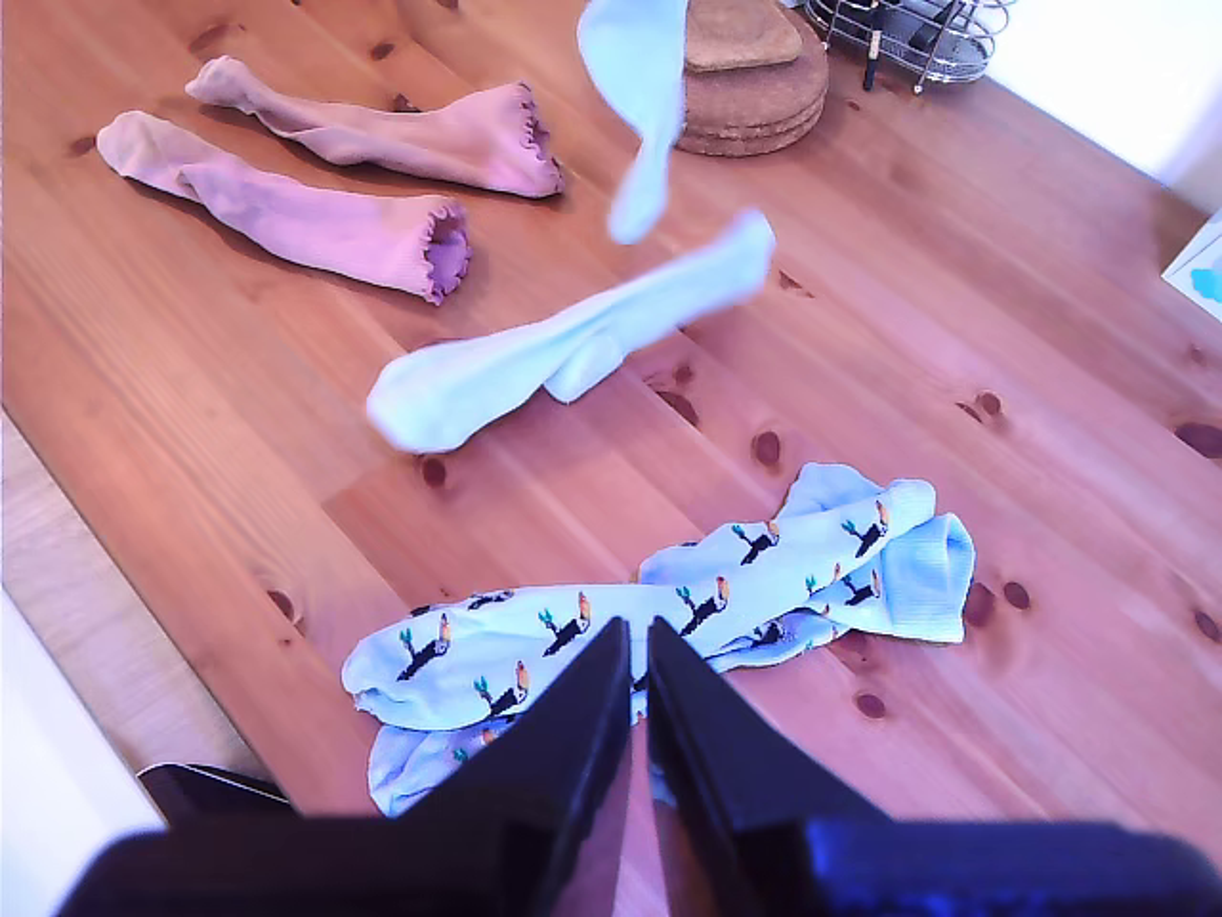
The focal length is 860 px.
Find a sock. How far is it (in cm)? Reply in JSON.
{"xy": [405, 243], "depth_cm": 50.0}
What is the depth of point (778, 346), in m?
0.53
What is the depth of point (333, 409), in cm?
46.3
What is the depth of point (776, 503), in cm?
46.7
